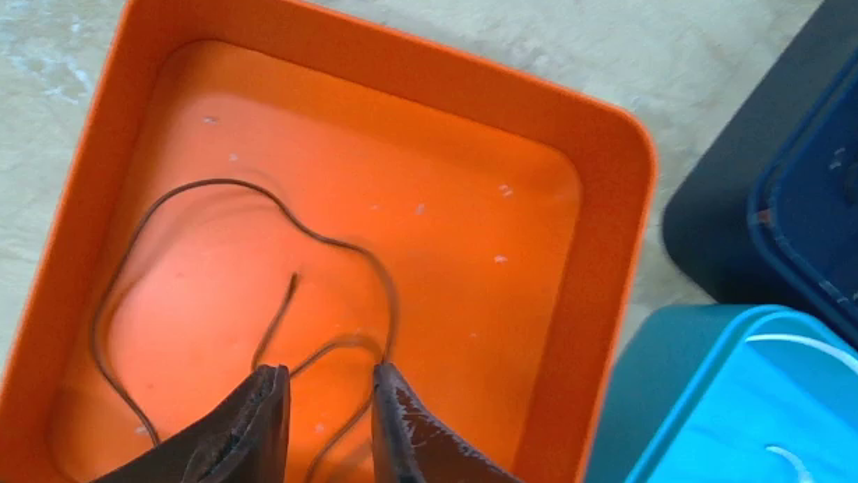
**Would the hand remain short of the teal bin near (752, 409) following a 0.02m forward move along its axis? Yes or no?**
yes

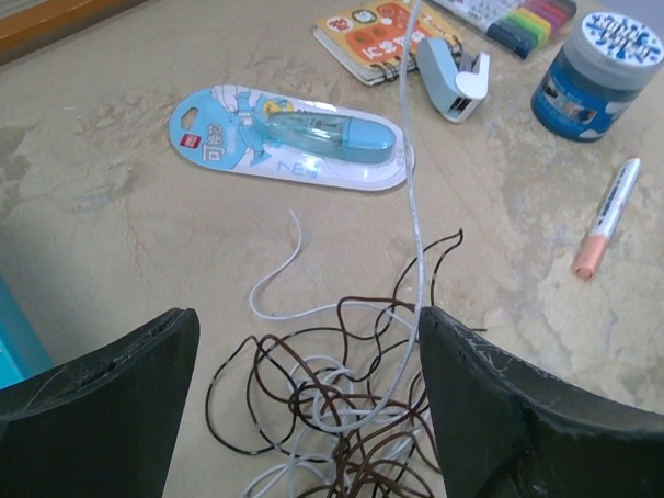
**Would the hand remain short of the stapler near (455, 81) following a 0.45m forward move along its axis? Yes or no?**
no

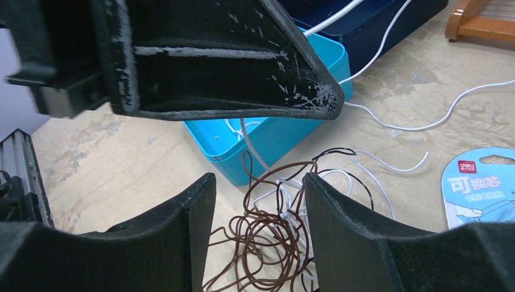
**Would the hand remain short of the teal bin near (276, 133) following a 0.24m forward move along its axis? Yes or no?**
no

